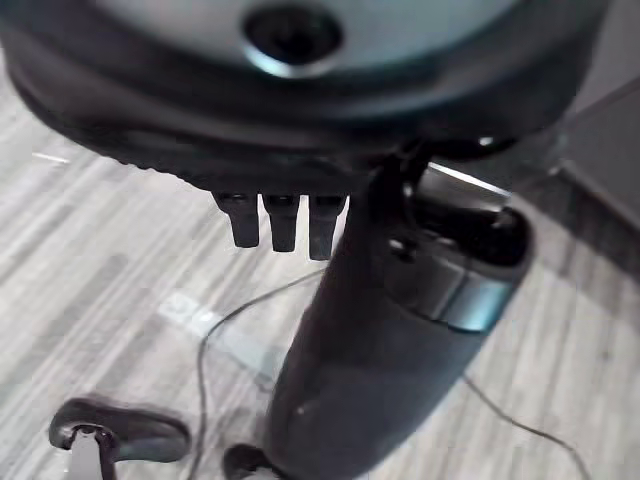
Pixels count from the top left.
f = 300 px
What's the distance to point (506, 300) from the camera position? Around 106 millimetres.
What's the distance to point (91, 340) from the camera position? Around 532 millimetres.
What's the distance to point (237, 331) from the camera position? Around 599 millimetres.
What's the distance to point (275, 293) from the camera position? Around 632 millimetres.
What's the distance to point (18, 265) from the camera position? Around 524 millimetres.
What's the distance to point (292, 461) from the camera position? Around 215 millimetres.
